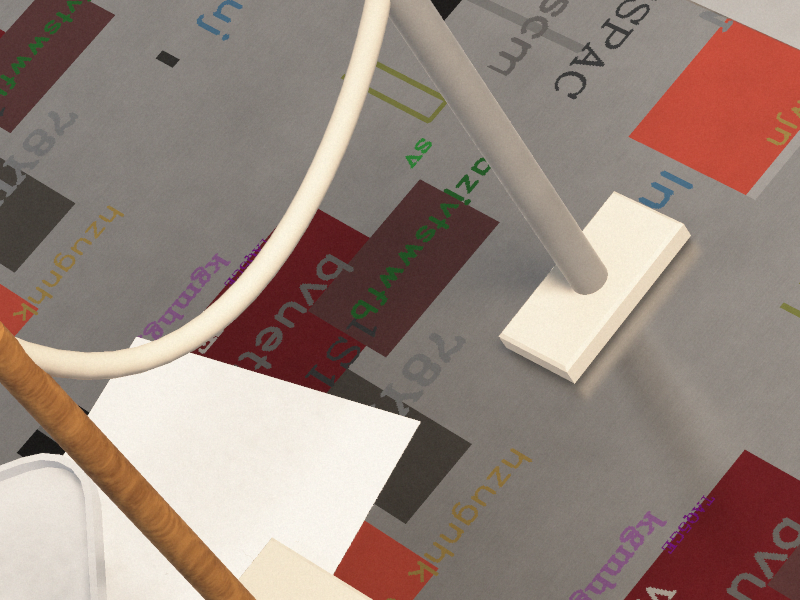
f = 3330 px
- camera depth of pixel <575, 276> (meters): 1.74
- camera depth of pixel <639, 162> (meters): 1.81
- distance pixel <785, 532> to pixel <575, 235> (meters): 0.20
